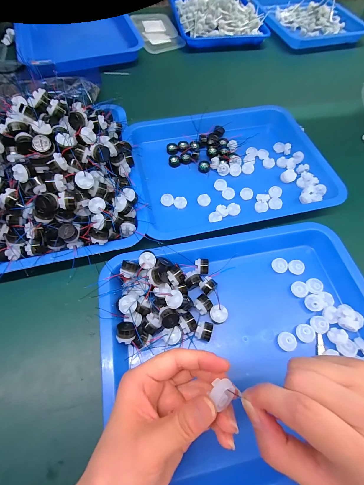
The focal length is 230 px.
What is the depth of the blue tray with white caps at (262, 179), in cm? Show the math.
Opposite edges: (139, 223), (346, 192)
Real size: about 36.8 cm
Apparent size = sqrt((346 - 139)^2 + (223 - 192)^2) = 209 px
Distance = focal length * real size / apparent size = 230 * 36.8 / 209 = 40.5 cm
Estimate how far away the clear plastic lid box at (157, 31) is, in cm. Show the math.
Opposite edges: (130, 15), (184, 46)
Real size: about 17.8 cm
Apparent size = sqrt((184 - 130)^2 + (46 - 15)^2) = 62 px
Distance = focal length * real size / apparent size = 230 * 17.8 / 62 = 66.0 cm
